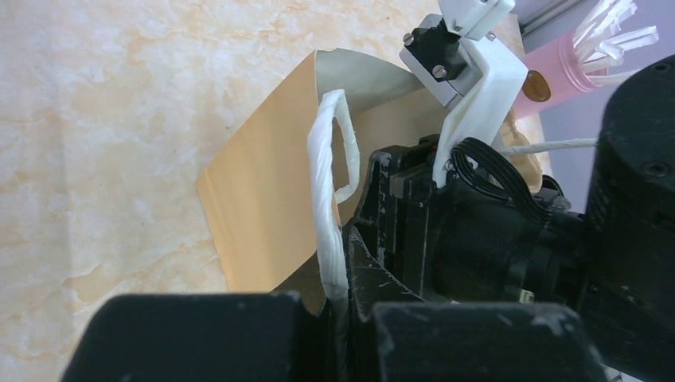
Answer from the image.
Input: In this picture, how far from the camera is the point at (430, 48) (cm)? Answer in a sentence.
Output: The point at (430, 48) sits 16.2 cm from the camera.
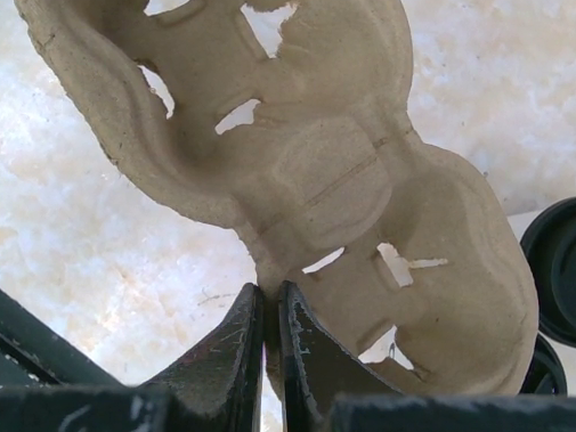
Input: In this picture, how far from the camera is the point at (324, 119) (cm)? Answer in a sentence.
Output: The point at (324, 119) sits 14.9 cm from the camera.
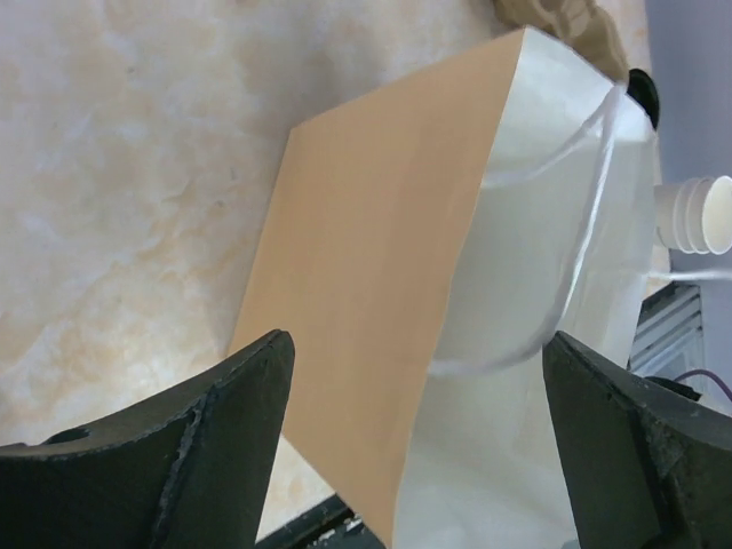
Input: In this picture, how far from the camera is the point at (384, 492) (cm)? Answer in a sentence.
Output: The point at (384, 492) sits 19.4 cm from the camera.
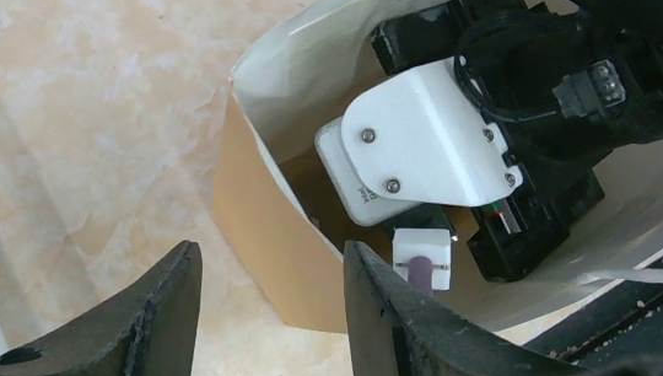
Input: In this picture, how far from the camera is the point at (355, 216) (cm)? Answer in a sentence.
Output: The point at (355, 216) sits 20.3 cm from the camera.
